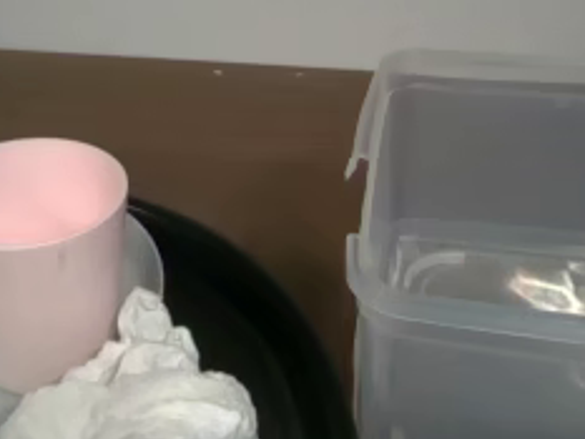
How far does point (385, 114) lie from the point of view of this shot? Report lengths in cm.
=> 32.6 centimetres
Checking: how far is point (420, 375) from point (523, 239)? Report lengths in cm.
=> 18.6 centimetres
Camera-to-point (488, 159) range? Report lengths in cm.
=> 39.3 centimetres
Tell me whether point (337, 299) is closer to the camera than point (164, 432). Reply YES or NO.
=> NO
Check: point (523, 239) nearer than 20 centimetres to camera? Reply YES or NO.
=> NO
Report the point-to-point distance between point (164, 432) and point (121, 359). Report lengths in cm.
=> 4.7 centimetres
